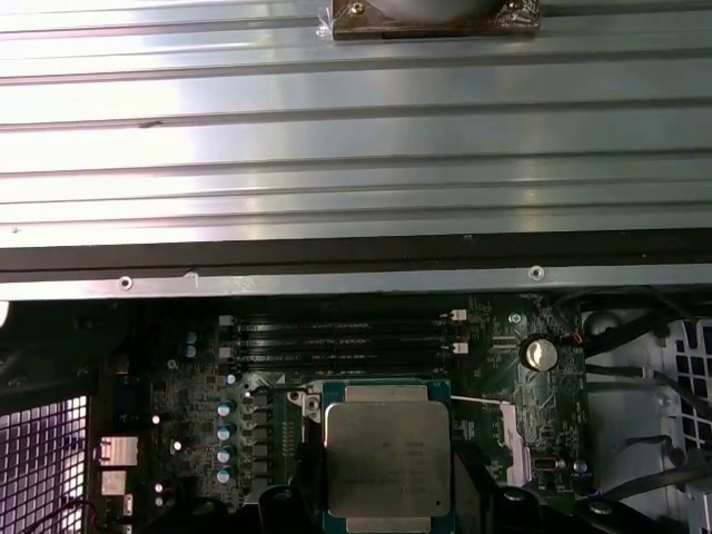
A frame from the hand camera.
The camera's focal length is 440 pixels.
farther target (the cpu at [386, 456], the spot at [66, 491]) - the spot at [66, 491]
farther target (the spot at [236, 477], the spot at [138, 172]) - the spot at [138, 172]
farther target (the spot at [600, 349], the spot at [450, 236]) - the spot at [600, 349]
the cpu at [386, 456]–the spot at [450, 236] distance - 76 mm
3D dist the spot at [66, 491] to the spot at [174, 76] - 292 mm
